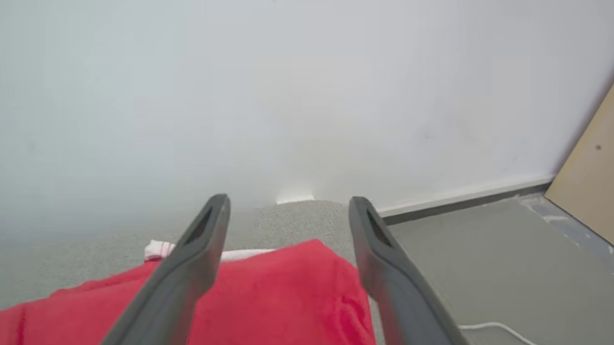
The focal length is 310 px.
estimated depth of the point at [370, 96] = 57.1 centimetres
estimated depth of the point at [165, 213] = 57.2 centimetres
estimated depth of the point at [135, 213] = 54.8 centimetres
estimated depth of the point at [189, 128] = 48.9 centimetres
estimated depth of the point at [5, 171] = 42.9 centimetres
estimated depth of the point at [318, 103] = 54.2 centimetres
